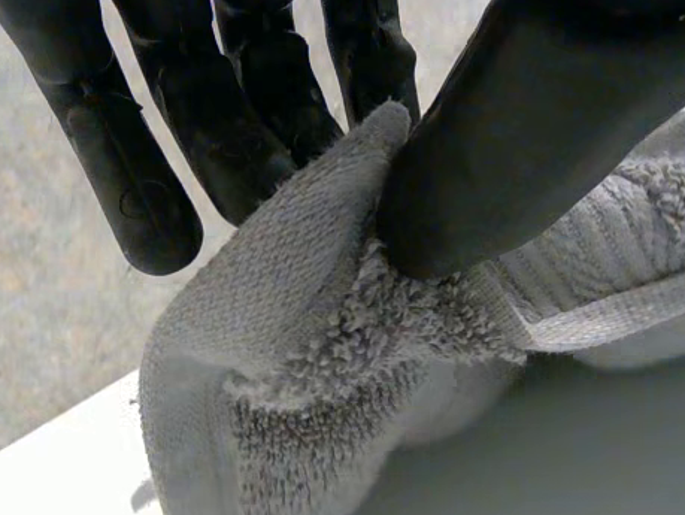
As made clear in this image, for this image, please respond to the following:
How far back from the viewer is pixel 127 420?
52.1cm

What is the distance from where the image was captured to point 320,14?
0.713 metres

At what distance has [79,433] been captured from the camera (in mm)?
533

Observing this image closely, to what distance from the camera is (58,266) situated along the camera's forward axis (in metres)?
0.580

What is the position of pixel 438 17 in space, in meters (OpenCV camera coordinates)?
(0.132, -0.332, 0.811)

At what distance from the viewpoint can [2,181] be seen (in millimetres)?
551

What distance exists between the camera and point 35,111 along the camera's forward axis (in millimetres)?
562

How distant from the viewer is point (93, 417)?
1.822 ft

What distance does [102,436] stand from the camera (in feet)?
1.672

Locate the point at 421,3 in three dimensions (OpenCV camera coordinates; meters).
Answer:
(0.107, -0.343, 0.794)

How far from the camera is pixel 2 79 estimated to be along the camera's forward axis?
0.545 meters

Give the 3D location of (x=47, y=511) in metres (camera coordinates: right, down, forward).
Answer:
(-0.221, 0.190, 0.430)
